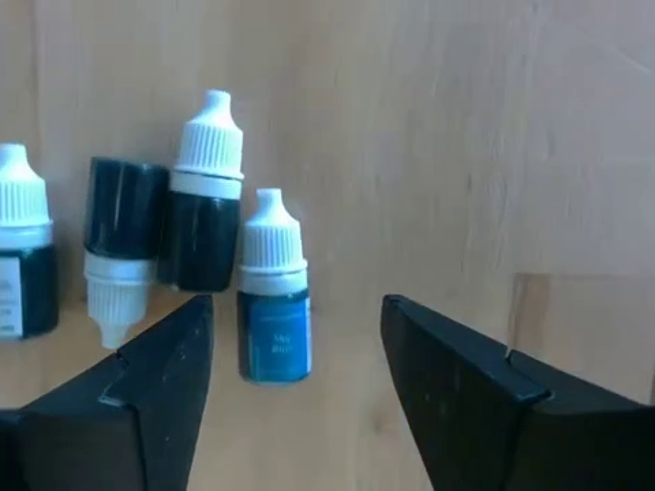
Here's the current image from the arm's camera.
Moving the dark bottle at pixel (202,216) which way, right or left, would make it less off-centre in the picture?
Right.
If the camera photo were rotated 180 degrees, which side of the blue bottle at pixel (274,338) would the white cap at pixel (14,222) appear on: right or left?
Right.
Suppose the robot picks up the white cap at pixel (14,222), then the blue bottle at pixel (274,338). Which way does its hand move between the picks, left or right?
Right.
